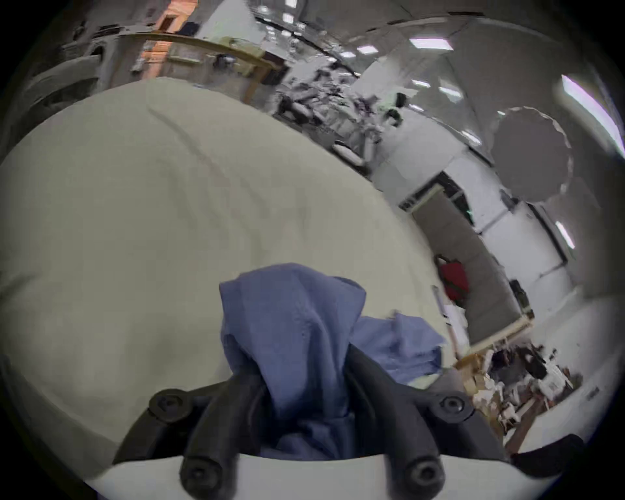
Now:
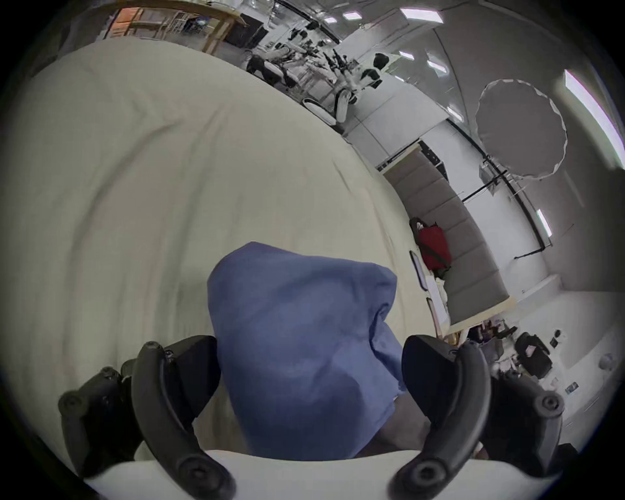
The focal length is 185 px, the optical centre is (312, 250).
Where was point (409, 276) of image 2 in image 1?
[430, 306]
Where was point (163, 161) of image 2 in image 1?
[283, 236]
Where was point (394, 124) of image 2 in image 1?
[416, 160]
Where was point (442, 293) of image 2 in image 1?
[463, 320]
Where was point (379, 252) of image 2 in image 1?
[407, 289]
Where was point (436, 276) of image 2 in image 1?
[456, 305]
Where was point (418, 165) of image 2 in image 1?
[440, 207]
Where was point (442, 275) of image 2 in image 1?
[462, 303]
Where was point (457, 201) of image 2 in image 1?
[474, 237]
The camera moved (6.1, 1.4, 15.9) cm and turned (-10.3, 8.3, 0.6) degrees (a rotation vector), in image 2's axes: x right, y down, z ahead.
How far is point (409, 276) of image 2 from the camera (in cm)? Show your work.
Same point in image 1: (430, 306)
Lens distortion: too large to triangulate
Depth ~ 50.6 cm
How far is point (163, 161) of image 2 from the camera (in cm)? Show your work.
Same point in image 1: (283, 236)
Lens distortion: too large to triangulate
Depth ~ 13.8 cm
